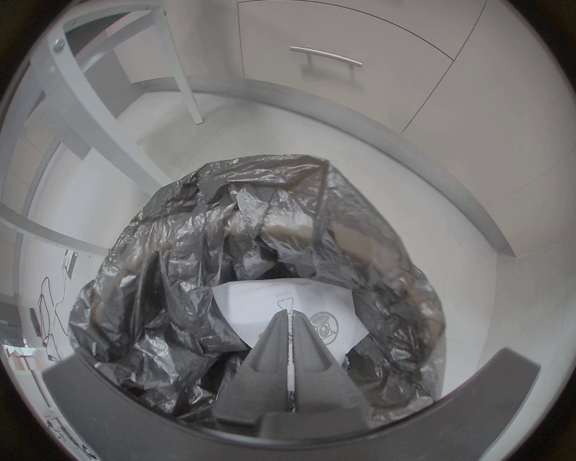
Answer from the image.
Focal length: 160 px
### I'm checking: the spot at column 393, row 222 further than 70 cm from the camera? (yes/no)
no

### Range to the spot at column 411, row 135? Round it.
around 28 cm

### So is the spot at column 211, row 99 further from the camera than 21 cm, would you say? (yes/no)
yes

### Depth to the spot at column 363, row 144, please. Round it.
around 42 cm

